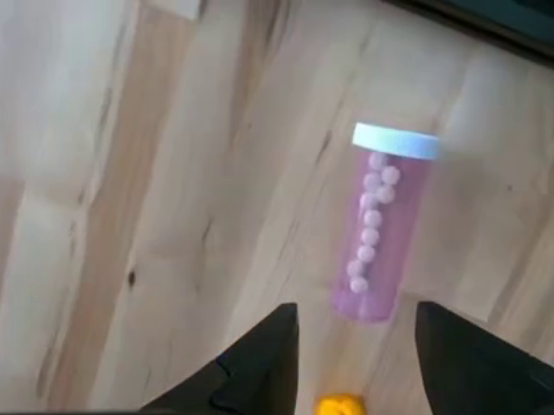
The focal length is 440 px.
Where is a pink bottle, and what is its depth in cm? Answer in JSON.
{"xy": [399, 151], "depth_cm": 14.1}
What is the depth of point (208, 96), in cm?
15.1
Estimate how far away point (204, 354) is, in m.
0.176
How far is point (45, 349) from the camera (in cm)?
17.8
